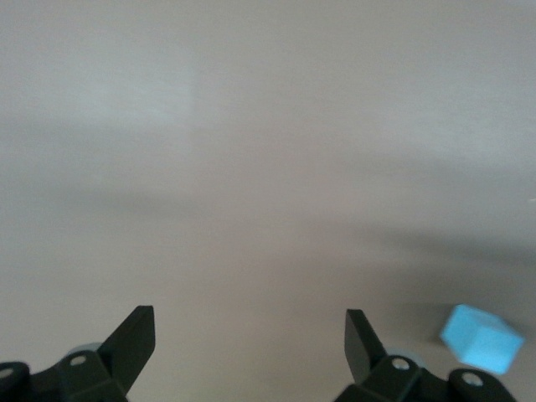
Check: the blue block seen at (481, 338) lies to the left of the end effector?

no

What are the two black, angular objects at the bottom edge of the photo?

They are the fingers of the gripper.

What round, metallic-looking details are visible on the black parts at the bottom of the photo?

Silvery screw heads

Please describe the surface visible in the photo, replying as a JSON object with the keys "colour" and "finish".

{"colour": "greyish beige", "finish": "smooth with a slight sheen"}

Up or down in the image to point at the blue block seen at (481, 338)? Use a full sentence.

In the camera picture, the jaws need to travel toward the blue block seen at (481, 338) by going down.

Report the distance the blue block seen at (481, 338) lies ahead of the fingertips along the gripper's heading. I need it in millimetres. Roughly is fine. Use a full sentence.

The fingertips would come level with the blue block seen at (481, 338) after a forward move of 262 mm.

